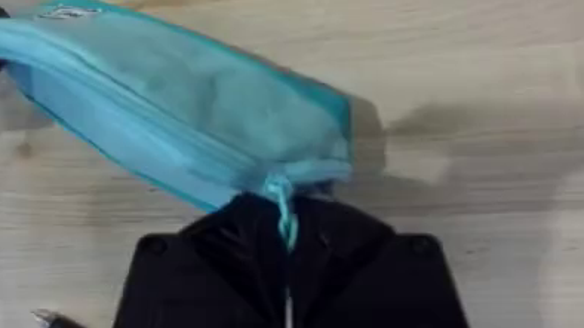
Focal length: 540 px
How far apart are point (x=476, y=294) and point (x=383, y=63) in real space, point to point? 5.6 in.
Checking: how far is point (x=429, y=71) from my camera right now? 12.2 in.
distance camera point (x=424, y=82) 12.3 in.
How far off is point (x=383, y=63) from whoever took this picture? 12.4 in.
